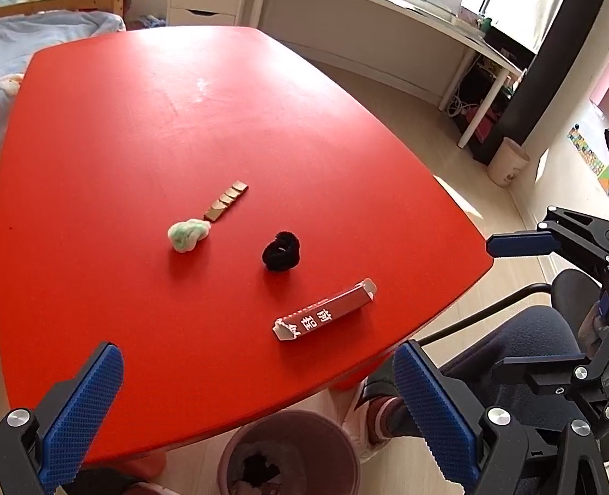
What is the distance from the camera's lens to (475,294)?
42.12 inches

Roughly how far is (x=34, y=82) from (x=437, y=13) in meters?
2.118

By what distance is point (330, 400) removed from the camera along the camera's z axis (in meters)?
0.694

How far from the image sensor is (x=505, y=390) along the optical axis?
30.2 centimetres

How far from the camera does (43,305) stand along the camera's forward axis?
0.622ft

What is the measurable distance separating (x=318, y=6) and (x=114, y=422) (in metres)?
2.170

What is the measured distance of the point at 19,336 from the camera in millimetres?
169

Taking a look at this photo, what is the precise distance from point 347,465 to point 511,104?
1825 millimetres

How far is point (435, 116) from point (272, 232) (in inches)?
80.88

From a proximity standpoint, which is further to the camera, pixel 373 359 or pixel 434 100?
pixel 434 100

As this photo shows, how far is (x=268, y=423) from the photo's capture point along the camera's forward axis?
0.480 meters

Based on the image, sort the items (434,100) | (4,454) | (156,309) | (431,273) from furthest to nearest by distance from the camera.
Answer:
(434,100) > (431,273) > (156,309) > (4,454)

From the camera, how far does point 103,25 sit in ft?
2.131

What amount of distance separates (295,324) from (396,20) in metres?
2.130

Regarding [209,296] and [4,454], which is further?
[209,296]

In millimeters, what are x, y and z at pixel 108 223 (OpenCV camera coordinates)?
(-167, -21, 252)

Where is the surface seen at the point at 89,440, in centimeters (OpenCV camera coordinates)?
(-6.0, 5.7, 7.0)

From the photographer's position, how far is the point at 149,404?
0.180m

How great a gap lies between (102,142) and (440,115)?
2.174 meters

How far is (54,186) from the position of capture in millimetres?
255

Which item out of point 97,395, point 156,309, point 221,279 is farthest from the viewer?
point 221,279

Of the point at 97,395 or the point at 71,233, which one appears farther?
the point at 71,233

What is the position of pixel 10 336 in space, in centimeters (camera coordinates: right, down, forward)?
(-20.9, 6.4, 16.5)
